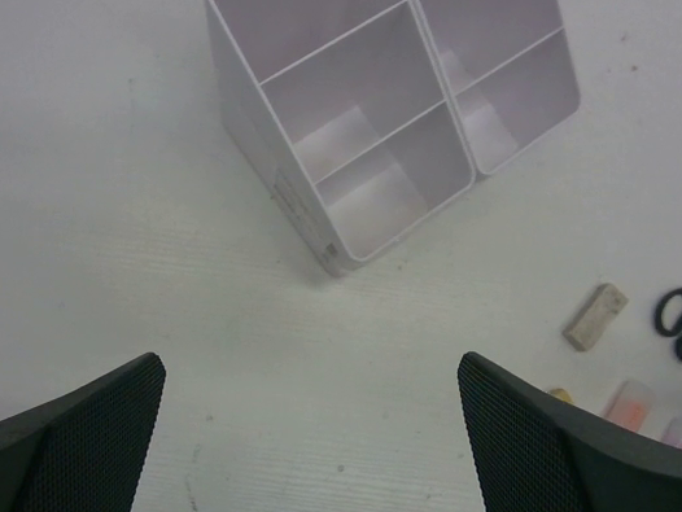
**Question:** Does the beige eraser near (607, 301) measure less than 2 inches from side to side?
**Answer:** yes

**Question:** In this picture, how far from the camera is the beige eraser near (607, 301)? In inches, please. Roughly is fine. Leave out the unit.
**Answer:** 15

